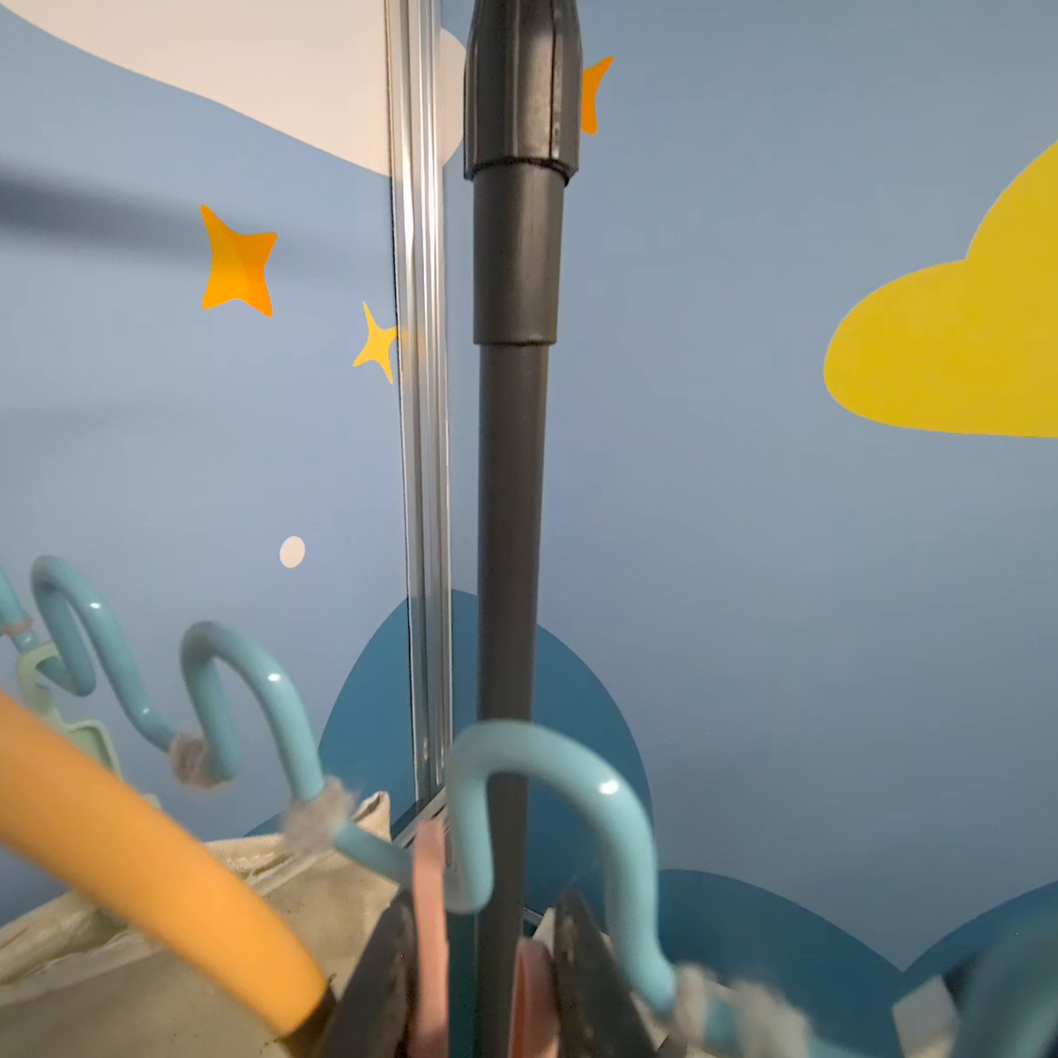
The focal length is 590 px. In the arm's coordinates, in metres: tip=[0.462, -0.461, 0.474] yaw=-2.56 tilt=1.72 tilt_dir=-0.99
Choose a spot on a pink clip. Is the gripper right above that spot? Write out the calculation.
Pink clip: pixel (430, 915)
Where the gripper would land: (478, 910)
Offset right in the image ≈ -0.006 m
Offset up in the image ≈ -0.009 m
Image right, in the arm's axes = (cos(yaw), sin(yaw)) = (cos(-2.56), sin(-2.56)) = (-0.836, -0.549)
Image up, in the arm's axes = (-sin(yaw), cos(yaw)) = (0.549, -0.836)
Move = offset right · image right + offset up · image up = -0.006 · (-0.836, -0.549) + (-0.009) · (0.549, -0.836) = (0.000, 0.011) m
New position = tip + move = (0.462, -0.461) + (0.000, 0.011) = (0.462, -0.450) m
Length of the move = √(0.000² + 0.011²) = 0.011 m
Lined up (within 0.02 m)? 0.011 < 0.02, so yes
